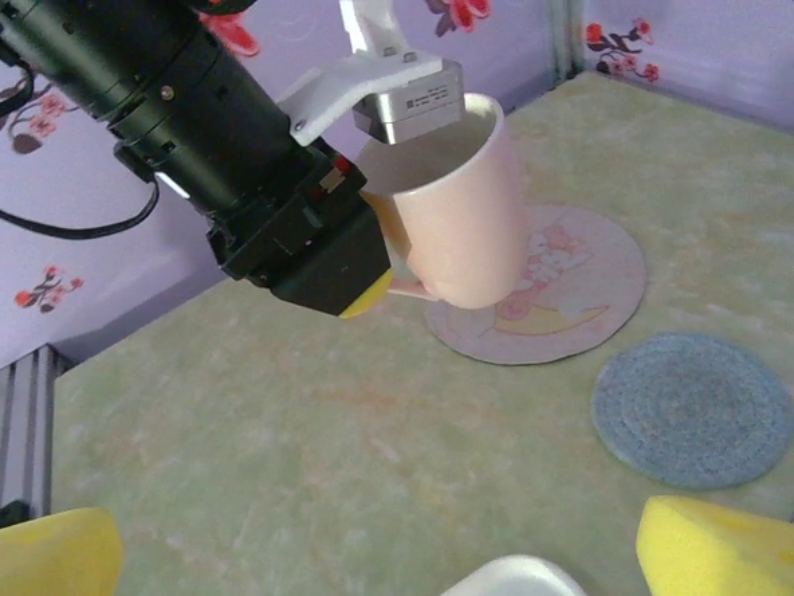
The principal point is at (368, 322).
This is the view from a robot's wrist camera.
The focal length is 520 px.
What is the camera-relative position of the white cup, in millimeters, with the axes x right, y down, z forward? [34, -60, 237]
